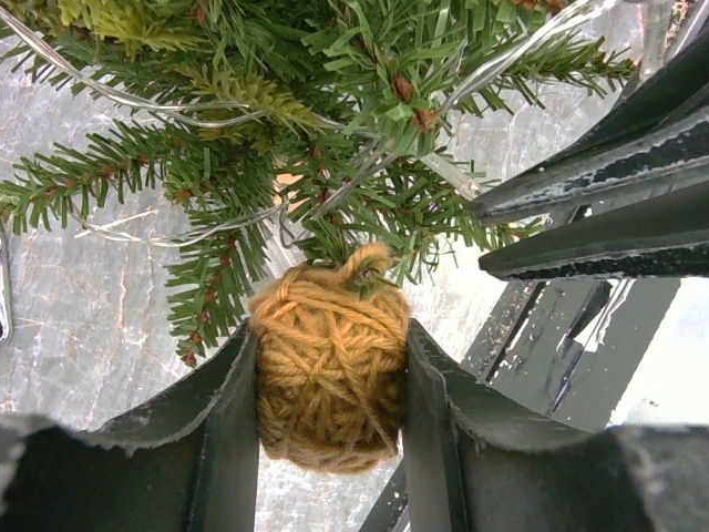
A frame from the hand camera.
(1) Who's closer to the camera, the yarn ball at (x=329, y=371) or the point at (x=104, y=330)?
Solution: The yarn ball at (x=329, y=371).
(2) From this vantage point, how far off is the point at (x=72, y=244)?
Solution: 0.385 m.
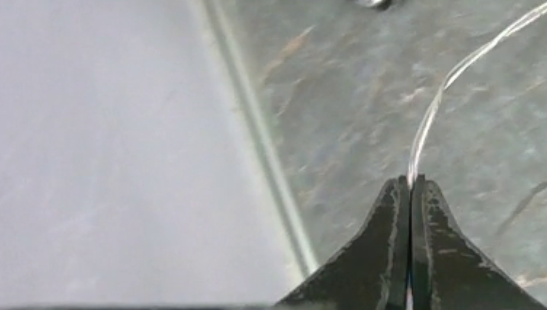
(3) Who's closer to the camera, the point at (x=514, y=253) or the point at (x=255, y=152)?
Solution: The point at (x=514, y=253).
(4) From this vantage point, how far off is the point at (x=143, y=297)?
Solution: 0.486 m.
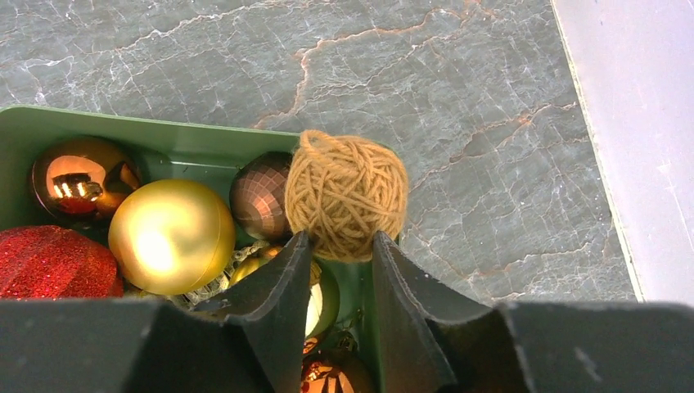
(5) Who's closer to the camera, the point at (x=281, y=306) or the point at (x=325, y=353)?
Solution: The point at (x=281, y=306).
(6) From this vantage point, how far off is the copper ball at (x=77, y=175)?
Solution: 0.163 m.
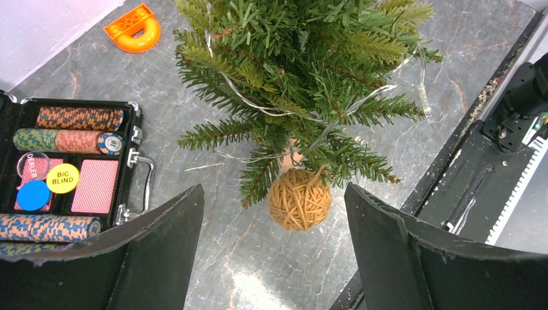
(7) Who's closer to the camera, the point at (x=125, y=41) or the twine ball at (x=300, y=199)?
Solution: The twine ball at (x=300, y=199).
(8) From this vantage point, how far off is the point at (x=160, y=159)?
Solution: 0.502 m.
